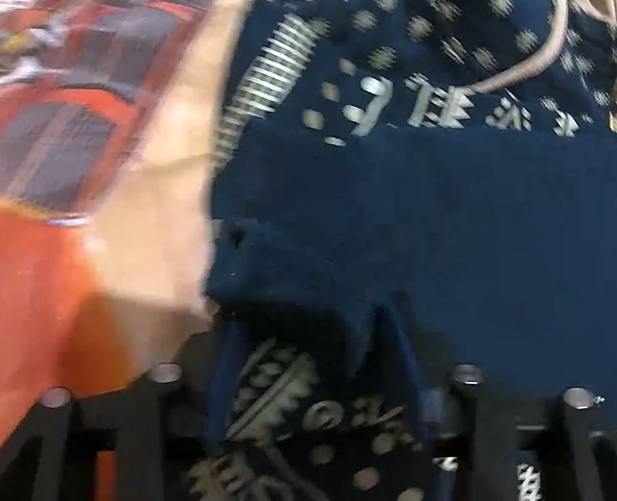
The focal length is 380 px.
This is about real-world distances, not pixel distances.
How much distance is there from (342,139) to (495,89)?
80 millimetres

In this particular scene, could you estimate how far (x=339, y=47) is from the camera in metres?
0.155

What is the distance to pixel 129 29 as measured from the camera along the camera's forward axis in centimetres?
12.6

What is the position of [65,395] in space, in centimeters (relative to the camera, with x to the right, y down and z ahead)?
(-5.6, 3.5, 7.2)

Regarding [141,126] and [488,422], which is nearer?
[488,422]

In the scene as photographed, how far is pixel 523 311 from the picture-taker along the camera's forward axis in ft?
0.434

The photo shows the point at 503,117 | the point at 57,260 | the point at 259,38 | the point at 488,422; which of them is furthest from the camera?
the point at 503,117

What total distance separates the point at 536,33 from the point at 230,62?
0.139 meters

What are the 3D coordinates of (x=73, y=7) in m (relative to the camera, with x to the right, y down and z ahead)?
(-0.106, -0.103, 0.120)

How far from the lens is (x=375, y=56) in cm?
15.9

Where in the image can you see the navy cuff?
(291, 277)

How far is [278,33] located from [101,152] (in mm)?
80

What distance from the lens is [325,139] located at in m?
0.141

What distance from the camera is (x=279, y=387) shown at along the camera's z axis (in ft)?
0.375

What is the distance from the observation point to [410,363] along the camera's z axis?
0.085 metres

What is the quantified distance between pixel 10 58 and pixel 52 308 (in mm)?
100

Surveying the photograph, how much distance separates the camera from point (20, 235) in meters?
0.092

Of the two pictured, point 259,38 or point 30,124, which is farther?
point 259,38
